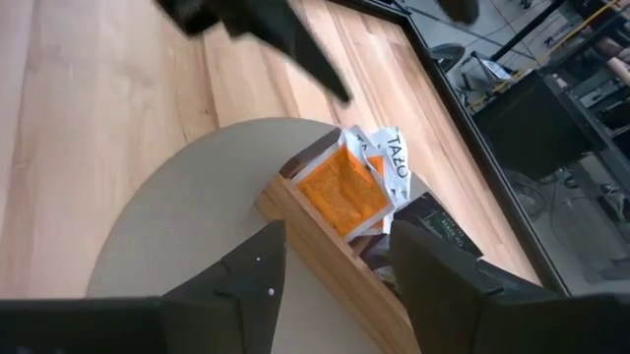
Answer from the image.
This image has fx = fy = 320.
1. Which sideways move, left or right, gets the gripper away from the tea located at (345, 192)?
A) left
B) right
A)
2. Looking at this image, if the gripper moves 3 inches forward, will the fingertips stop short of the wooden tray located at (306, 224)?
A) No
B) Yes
B)
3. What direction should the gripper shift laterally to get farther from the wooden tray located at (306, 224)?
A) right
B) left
A)
